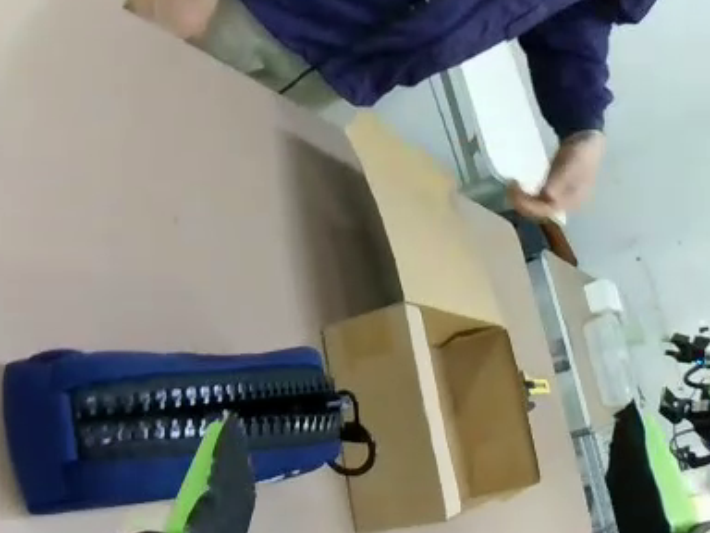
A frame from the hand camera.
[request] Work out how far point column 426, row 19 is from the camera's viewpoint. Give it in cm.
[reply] 64.2 centimeters.
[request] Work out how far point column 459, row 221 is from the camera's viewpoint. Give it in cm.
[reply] 76.8 centimeters.
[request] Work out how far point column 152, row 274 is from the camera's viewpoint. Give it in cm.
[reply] 44.2 centimeters.
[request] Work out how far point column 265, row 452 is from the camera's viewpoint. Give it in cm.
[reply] 34.3 centimeters.
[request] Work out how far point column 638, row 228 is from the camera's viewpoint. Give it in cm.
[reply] 329.1 centimeters.
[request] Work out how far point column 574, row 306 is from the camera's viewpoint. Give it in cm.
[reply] 215.5 centimeters.
